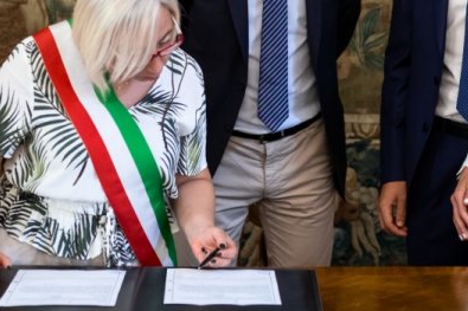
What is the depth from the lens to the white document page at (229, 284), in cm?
286.9
